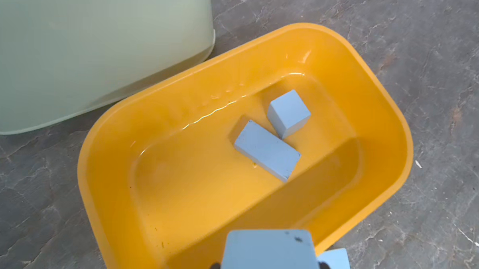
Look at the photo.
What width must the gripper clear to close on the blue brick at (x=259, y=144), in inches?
about 1.2 in
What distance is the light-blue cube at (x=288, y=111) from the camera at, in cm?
about 25.7 cm
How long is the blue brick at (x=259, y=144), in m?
about 0.059 m
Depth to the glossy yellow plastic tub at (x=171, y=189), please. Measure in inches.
about 9.6 in
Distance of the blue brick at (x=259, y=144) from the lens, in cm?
about 25.6 cm
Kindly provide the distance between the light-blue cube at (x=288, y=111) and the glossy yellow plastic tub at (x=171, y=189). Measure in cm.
about 12.7 cm
